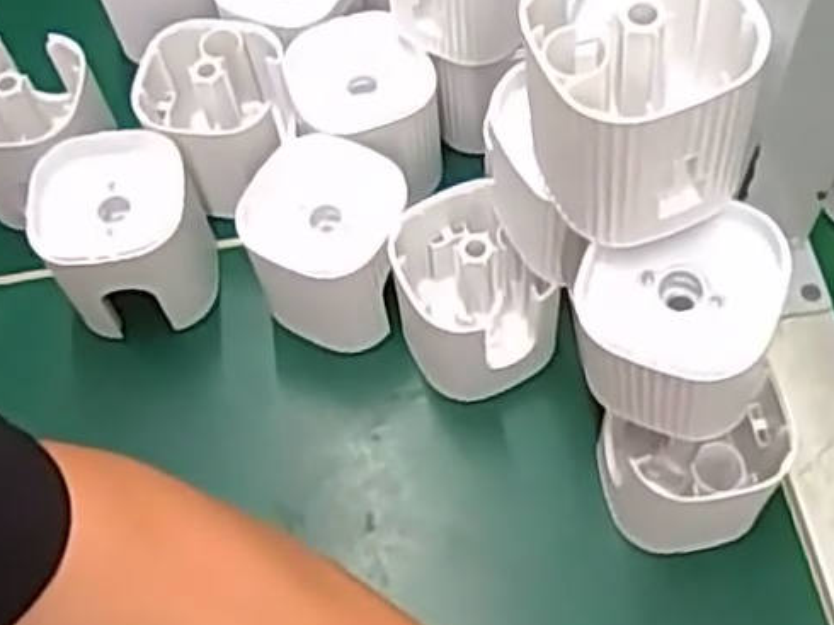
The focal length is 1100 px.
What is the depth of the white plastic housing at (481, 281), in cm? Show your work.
Endpoints: (414, 205), (521, 384)
Actual span ~ 7.6 cm
Apparent span = sqrt((521 - 414)**2 + (384 - 205)**2) = 209 px
Depth = focal length * actual span / apparent span = 1100 * 7.6 / 209 = 40.0 cm
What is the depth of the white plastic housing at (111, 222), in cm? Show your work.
Endpoints: (118, 130), (118, 339)
Actual span ~ 7.9 cm
Apparent span = 339 - 130 = 209 px
Depth = focal length * actual span / apparent span = 1100 * 7.9 / 209 = 41.6 cm
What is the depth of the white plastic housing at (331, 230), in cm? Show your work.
Endpoints: (319, 133), (321, 348)
Actual span ~ 8.0 cm
Apparent span = sqrt((321 - 319)**2 + (348 - 133)**2) = 215 px
Depth = focal length * actual span / apparent span = 1100 * 8.0 / 215 = 40.9 cm
